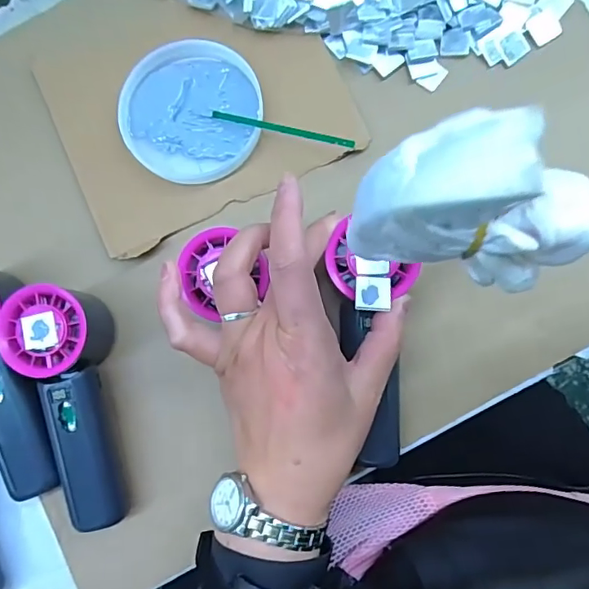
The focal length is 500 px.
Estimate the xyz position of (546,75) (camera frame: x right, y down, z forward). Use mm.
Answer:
(181, -157, 364)

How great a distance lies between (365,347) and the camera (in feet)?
0.94

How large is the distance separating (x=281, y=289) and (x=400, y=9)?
236 millimetres

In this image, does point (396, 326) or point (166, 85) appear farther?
point (166, 85)

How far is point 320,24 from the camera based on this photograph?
1.208 ft

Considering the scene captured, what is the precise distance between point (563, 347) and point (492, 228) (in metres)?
0.21

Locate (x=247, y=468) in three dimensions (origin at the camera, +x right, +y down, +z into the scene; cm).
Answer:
(-2.5, 9.3, 26.9)

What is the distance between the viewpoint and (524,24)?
1.193 feet

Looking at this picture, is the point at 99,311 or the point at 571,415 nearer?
the point at 99,311

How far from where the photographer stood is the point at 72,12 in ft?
1.25

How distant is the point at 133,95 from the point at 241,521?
29.2 centimetres

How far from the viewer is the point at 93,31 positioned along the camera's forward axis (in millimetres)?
381

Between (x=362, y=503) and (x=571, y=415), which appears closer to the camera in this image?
(x=362, y=503)

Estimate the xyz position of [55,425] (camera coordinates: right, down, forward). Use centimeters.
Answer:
(-15.1, 8.3, 31.7)

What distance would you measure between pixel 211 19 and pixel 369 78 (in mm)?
128

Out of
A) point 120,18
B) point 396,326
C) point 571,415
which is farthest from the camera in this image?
point 571,415

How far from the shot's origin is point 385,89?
14.42 inches

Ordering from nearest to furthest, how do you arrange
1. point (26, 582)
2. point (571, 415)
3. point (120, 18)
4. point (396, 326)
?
point (396, 326) < point (26, 582) < point (120, 18) < point (571, 415)

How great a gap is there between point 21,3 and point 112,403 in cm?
32.2

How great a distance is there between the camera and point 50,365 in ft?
1.02

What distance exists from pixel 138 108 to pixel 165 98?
0.02 m

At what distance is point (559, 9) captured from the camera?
364 mm

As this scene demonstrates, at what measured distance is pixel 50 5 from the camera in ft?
1.28
